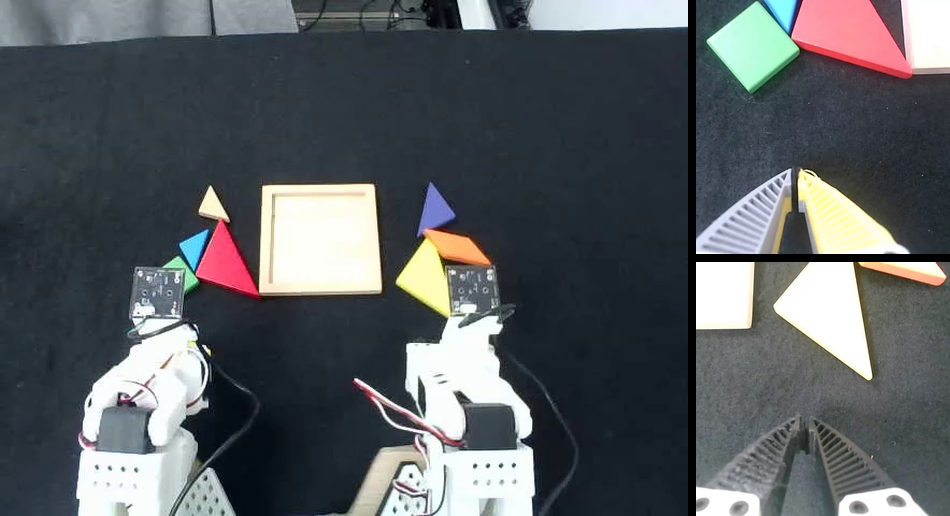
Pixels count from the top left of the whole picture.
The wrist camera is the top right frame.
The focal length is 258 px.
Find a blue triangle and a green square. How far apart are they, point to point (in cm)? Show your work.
Blue triangle: at (783, 10), depth ≈ 13.4 cm
Green square: at (754, 46), depth ≈ 13.1 cm
Difference in the image plane ≈ 2.4 cm
Depth difference = 13.4 - 13.1 = 0.3 cm
Straight-line distance = √(difference in the image plane² + depth difference²) = √(2.4² + 0.3²) = 2.4 cm
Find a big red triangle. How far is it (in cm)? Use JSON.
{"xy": [851, 31], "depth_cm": 13.4}
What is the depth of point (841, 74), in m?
0.138
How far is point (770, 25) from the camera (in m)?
0.132
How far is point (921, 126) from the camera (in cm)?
13.5
